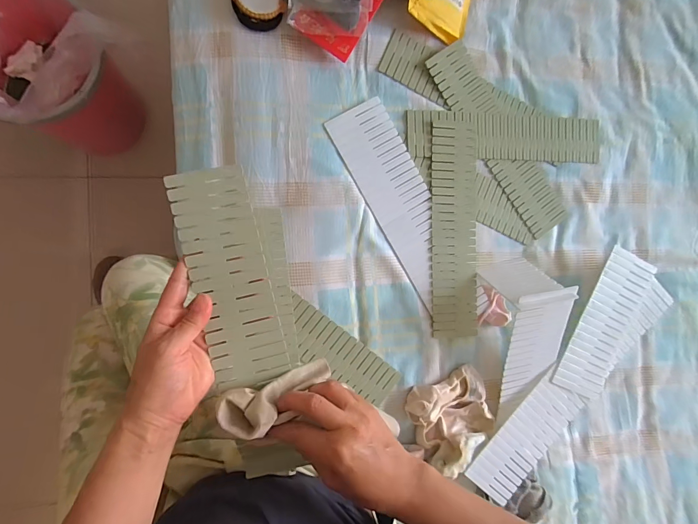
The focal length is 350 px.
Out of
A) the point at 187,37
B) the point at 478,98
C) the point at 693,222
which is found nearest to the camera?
the point at 187,37

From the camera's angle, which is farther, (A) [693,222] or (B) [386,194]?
(A) [693,222]

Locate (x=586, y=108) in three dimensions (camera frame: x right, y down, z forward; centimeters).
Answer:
(37.5, -24.1, 55.6)

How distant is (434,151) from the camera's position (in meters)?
0.518

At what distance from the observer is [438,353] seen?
0.531 meters

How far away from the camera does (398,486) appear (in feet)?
1.003

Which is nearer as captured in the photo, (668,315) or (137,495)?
(137,495)

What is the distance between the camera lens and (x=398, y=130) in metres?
0.512

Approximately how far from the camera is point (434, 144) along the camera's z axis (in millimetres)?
518

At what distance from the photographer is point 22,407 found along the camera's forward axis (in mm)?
909

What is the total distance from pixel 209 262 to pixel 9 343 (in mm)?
938

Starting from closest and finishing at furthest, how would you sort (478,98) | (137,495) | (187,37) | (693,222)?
(137,495) → (187,37) → (478,98) → (693,222)

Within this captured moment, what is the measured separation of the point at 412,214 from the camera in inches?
20.35

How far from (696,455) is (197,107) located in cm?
97.7

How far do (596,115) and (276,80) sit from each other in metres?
0.496

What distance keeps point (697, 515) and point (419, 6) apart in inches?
36.58

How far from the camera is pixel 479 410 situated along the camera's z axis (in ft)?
1.712

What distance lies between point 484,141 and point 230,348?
0.457 meters

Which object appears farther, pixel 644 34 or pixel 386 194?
pixel 644 34

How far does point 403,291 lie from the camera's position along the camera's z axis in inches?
20.28

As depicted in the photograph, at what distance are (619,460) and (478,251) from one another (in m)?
0.434

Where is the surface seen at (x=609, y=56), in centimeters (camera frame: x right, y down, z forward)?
(41.6, -32.9, 56.4)

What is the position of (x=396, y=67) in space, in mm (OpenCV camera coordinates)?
(69, -282, 512)
